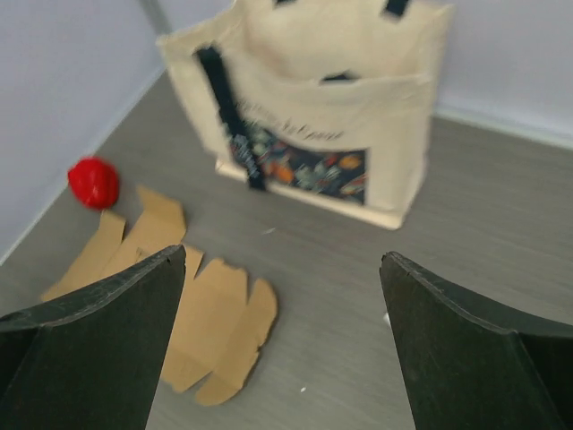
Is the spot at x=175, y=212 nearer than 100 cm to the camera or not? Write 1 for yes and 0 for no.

1

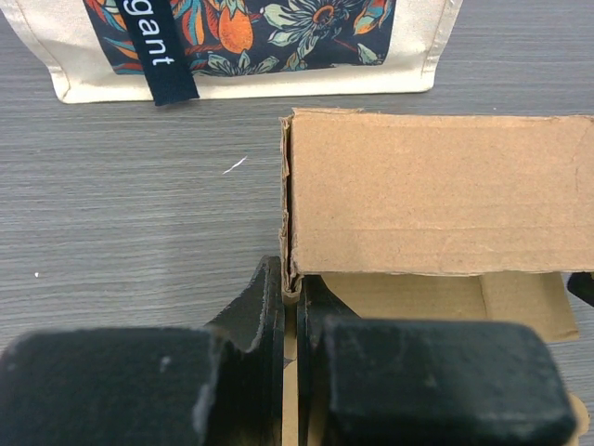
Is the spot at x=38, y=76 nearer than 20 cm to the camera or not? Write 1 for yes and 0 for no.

0

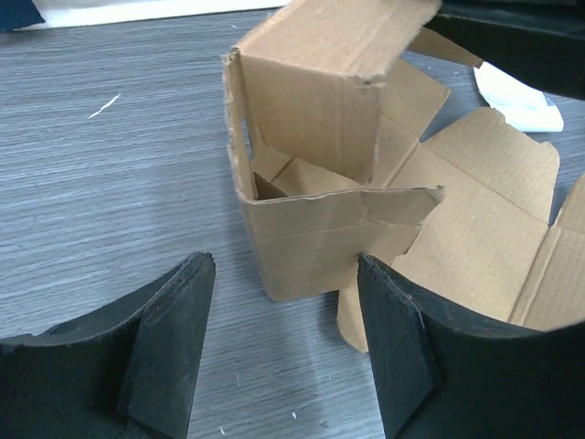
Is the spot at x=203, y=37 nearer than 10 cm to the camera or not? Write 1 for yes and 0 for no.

0

